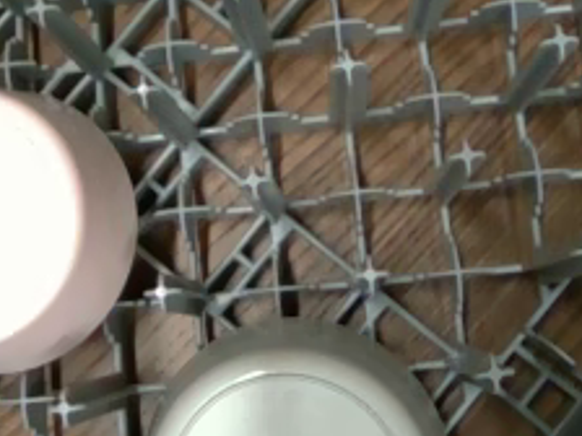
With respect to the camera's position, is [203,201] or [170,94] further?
[203,201]

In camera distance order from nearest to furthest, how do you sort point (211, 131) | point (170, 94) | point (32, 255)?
point (32, 255)
point (170, 94)
point (211, 131)

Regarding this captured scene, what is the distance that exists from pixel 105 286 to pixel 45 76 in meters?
0.122

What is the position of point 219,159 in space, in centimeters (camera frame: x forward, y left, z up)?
(38.2, 3.3, 2.7)

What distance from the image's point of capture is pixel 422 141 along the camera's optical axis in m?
0.382

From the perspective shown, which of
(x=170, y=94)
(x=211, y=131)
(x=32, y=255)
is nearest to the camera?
(x=32, y=255)

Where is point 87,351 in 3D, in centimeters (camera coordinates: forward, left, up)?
(37.6, 9.2, -6.0)

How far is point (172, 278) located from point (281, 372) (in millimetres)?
103

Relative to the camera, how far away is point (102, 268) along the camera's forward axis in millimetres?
317

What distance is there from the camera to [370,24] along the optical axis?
38.0cm

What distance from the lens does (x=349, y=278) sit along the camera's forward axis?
371mm

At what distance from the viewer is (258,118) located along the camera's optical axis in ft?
1.225

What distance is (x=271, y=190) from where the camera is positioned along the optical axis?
367 mm

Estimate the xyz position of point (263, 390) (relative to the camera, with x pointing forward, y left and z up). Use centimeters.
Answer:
(28.3, 1.0, -5.7)

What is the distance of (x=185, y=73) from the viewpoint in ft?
1.269

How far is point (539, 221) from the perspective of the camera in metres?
0.370

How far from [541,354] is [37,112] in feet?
0.751

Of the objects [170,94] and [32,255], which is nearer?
[32,255]

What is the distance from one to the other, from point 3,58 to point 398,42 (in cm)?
18.5

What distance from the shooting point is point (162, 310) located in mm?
366

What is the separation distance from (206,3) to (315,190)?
3.97 inches
